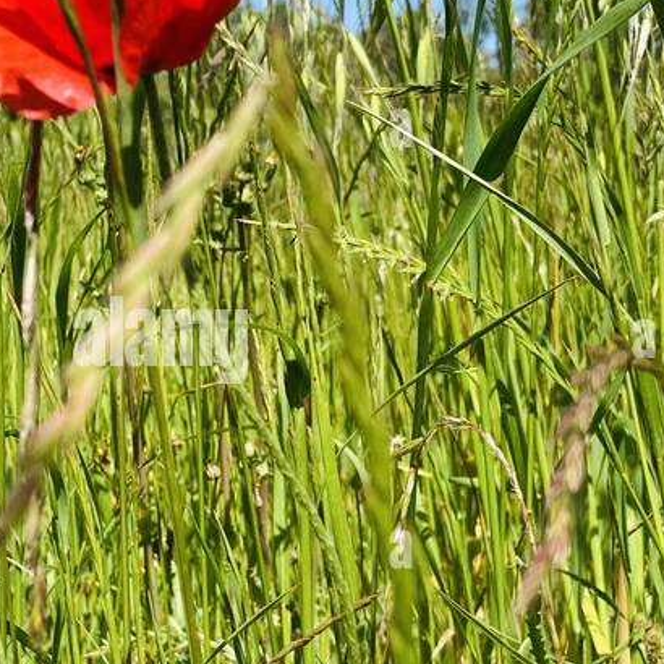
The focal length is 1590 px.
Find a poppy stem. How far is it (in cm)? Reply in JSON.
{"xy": [33, 368], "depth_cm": 27.5}
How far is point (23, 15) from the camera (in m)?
0.34
